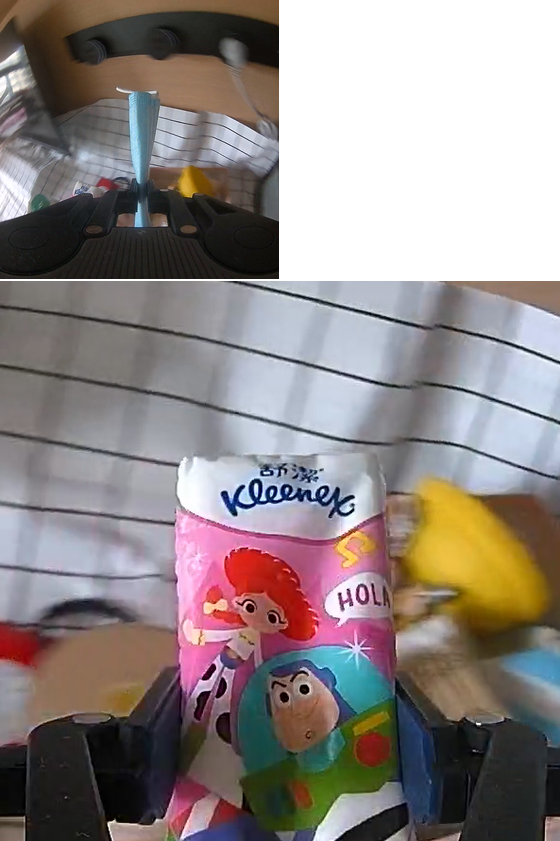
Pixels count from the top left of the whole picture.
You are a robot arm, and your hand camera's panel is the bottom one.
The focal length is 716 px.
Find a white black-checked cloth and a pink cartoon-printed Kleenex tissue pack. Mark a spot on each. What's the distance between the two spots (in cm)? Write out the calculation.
White black-checked cloth: at (55, 386), depth ≈ 38.1 cm
Pink cartoon-printed Kleenex tissue pack: at (286, 641), depth ≈ 13.1 cm
Offset across the image ≈ 16.8 cm
Depth offset = 38.1 - 13.1 = 25.0 cm
Straight-line distance = sqrt(offset across the image^2 + depth offset^2) = sqrt(16.8^2 + 25.0^2) = 30.1 cm
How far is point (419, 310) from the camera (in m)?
0.431
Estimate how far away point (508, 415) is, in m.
0.474
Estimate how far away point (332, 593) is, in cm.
13.4
